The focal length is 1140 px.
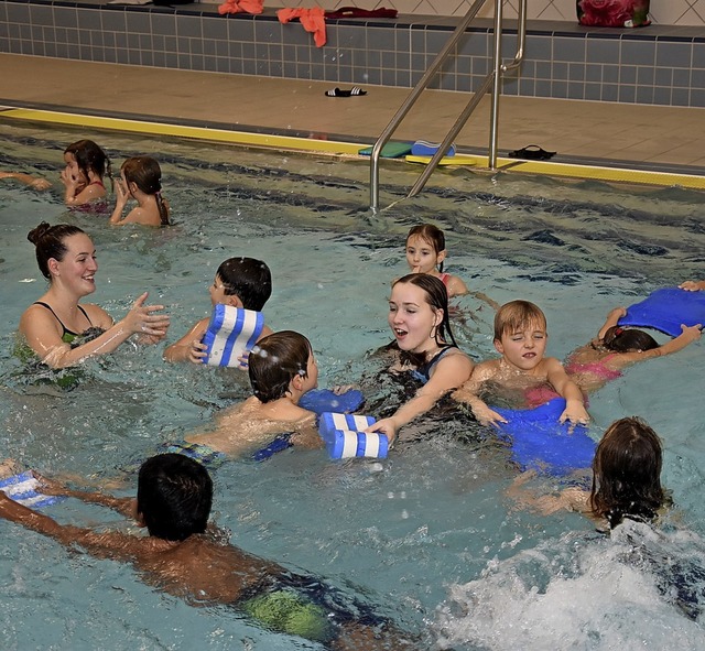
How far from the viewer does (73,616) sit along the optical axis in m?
3.38

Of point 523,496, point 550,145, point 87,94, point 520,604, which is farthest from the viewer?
point 87,94

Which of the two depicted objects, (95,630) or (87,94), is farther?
(87,94)

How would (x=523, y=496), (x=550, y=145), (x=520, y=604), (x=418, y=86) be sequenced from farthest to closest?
1. (x=550, y=145)
2. (x=418, y=86)
3. (x=523, y=496)
4. (x=520, y=604)

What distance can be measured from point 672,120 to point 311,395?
5769 mm

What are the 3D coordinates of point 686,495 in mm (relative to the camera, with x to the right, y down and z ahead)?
(1181, 599, 4043)

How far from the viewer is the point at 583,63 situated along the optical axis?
10141 mm

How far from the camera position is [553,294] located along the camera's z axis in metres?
6.10

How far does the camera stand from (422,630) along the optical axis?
323 centimetres

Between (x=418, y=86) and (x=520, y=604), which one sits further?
(x=418, y=86)

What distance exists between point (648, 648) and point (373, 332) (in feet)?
9.21

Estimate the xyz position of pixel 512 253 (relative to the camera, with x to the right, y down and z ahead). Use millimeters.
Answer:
(931, -416, 6652)

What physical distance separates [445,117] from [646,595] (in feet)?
22.5

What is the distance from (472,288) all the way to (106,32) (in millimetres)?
8060

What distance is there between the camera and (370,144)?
857 centimetres

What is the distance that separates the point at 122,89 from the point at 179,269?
512cm

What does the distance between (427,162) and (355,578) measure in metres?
4.95

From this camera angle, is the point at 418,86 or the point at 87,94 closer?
the point at 418,86

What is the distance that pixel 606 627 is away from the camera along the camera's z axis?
3180 millimetres

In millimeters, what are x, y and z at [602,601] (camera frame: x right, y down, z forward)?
(714, 791, 3273)

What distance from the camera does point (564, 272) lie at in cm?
637

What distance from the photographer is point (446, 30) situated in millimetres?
10836

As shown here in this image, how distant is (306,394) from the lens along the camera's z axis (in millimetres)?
4441
